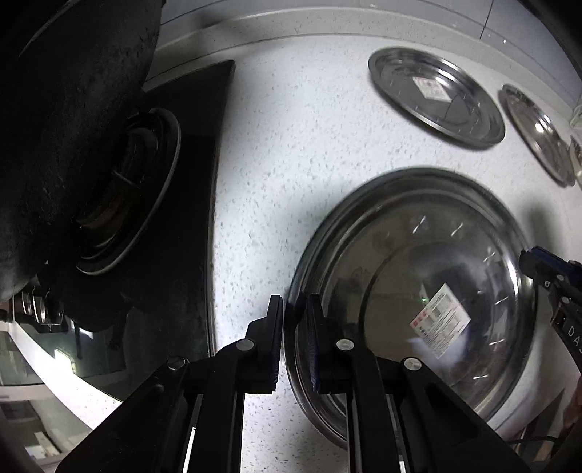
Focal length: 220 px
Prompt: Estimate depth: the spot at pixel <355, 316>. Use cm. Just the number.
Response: 13.1

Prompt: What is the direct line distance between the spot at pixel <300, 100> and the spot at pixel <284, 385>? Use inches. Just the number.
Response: 10.6

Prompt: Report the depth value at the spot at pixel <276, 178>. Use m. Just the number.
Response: 0.183

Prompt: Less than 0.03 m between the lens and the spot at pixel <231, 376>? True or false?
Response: false

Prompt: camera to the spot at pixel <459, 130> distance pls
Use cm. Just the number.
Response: 17.0

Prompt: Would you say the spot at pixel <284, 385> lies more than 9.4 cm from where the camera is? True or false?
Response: true

